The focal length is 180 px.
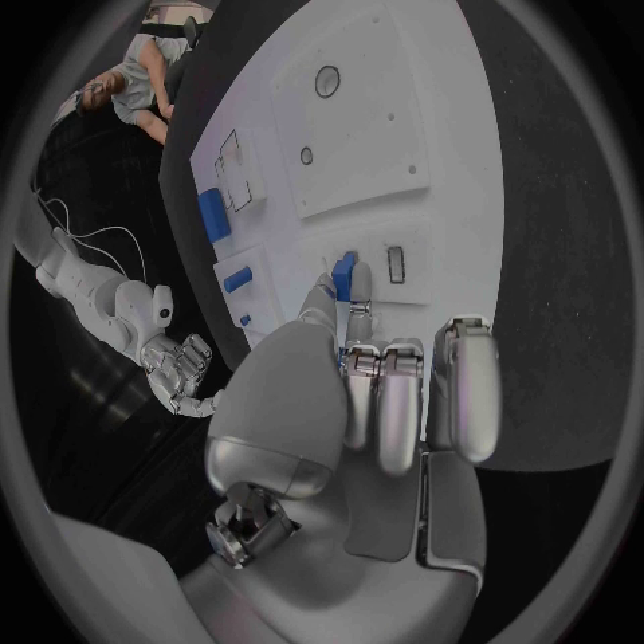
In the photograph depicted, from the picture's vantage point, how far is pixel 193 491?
0.48 metres

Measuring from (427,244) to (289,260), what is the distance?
0.448 ft

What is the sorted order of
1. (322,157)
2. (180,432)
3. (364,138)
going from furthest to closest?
(180,432), (322,157), (364,138)

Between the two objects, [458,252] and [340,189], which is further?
[340,189]

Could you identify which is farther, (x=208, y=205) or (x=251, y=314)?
(x=251, y=314)

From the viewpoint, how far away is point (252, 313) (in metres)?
0.26

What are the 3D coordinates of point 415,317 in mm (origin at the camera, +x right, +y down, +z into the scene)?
(75, -3, 138)

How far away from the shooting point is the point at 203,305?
0.45 meters

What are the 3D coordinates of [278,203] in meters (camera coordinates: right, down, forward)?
(-0.046, -0.095, 0.165)

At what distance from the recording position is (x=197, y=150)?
192 millimetres

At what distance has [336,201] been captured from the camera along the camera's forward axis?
12.7cm

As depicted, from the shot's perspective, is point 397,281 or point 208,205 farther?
point 208,205

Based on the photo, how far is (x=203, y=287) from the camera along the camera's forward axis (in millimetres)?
399

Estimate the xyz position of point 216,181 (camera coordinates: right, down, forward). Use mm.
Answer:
(-149, -155, 197)

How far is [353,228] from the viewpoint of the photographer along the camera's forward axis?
131mm

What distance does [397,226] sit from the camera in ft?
0.36

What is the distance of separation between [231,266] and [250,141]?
0.14 meters

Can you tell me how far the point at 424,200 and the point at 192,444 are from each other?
1.04 meters

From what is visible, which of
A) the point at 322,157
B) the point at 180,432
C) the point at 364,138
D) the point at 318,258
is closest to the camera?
the point at 364,138

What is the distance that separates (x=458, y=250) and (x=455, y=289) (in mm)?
23

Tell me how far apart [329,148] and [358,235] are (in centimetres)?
5.8

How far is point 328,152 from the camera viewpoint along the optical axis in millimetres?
112

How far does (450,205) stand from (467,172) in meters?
0.02
